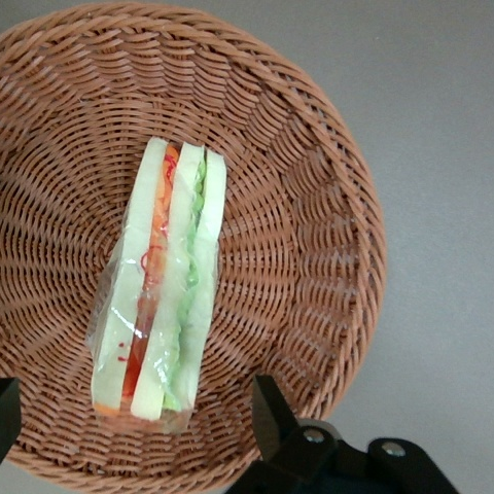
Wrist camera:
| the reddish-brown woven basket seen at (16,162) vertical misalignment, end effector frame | 94 mm up |
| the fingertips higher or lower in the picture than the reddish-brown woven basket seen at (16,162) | lower |
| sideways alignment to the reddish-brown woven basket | 102 mm to the left |
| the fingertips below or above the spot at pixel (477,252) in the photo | below |
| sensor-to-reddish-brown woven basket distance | 263 mm |
